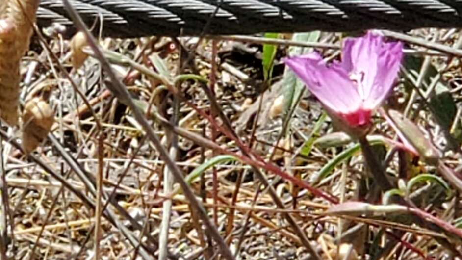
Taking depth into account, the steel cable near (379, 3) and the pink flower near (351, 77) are 2.6 inches apart.
